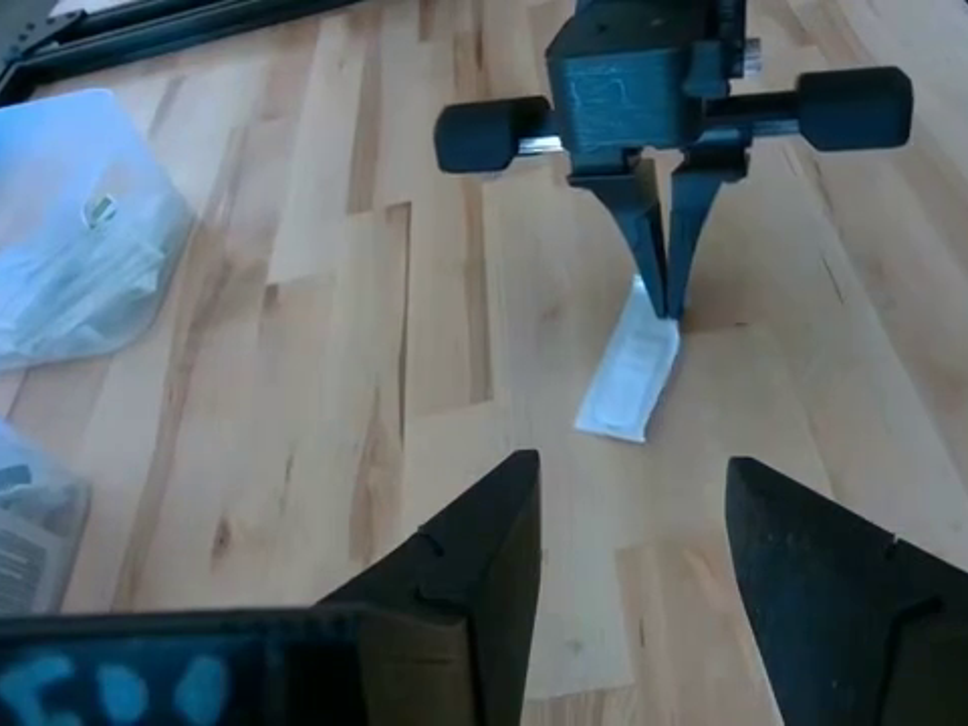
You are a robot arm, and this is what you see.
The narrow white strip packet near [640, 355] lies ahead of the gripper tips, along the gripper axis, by 19 cm.
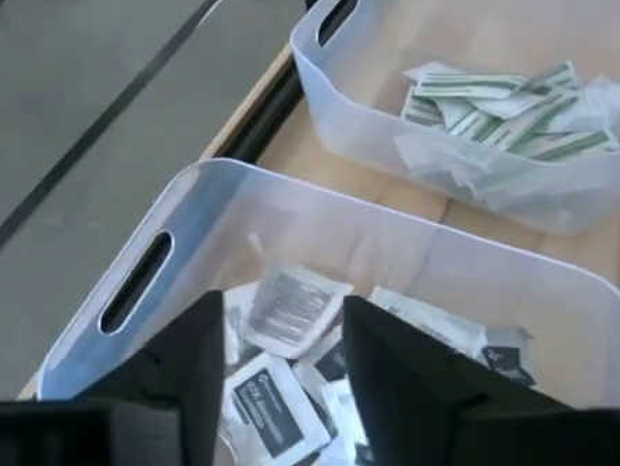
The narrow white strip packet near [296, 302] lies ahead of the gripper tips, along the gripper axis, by 13 cm.
